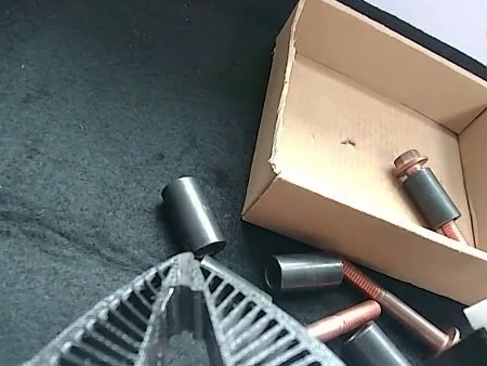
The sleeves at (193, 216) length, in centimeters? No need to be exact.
3
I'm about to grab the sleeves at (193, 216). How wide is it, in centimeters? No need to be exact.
2
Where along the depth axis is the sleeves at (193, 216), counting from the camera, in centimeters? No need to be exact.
20
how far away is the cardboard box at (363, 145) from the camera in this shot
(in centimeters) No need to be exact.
29
